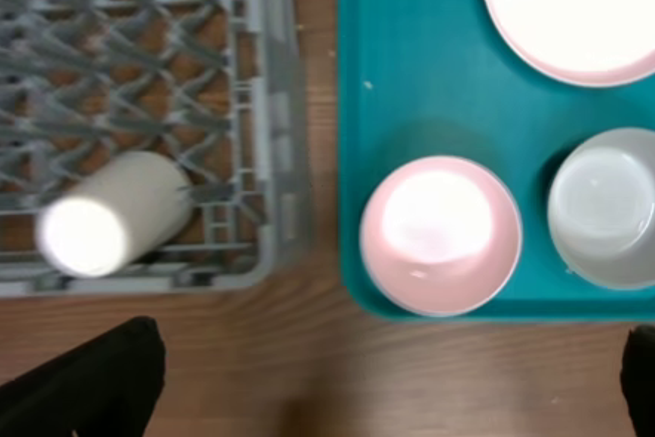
Suppose someone pokes the pink bowl at pixel (439, 282) so it slides left in the picture; does it go toward the centre or away from the centre of the frame?
Answer: toward the centre
If the gripper moves left in the camera's view, relative to the small white cup at pixel (122, 212) is it heading toward it or away from it?
Answer: toward it
